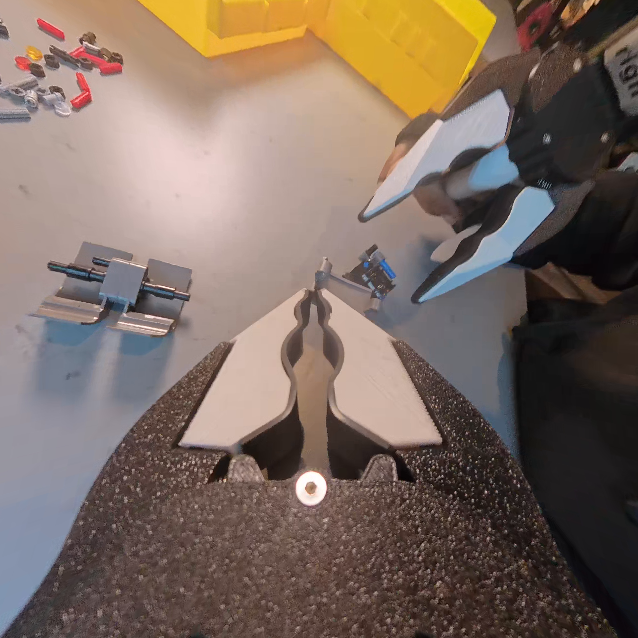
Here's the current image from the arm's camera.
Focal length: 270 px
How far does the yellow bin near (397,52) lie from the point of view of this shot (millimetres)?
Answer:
I'd say 345 mm.
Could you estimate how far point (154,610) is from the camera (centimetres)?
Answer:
Roughly 3.8 cm.
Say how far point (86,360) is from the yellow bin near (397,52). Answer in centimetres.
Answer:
It's about 47.4 cm.
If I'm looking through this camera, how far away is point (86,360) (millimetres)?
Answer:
It's 130 mm away.
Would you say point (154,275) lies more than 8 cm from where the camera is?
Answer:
Yes.
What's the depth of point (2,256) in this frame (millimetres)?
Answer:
It's roughly 133 mm from the lens.
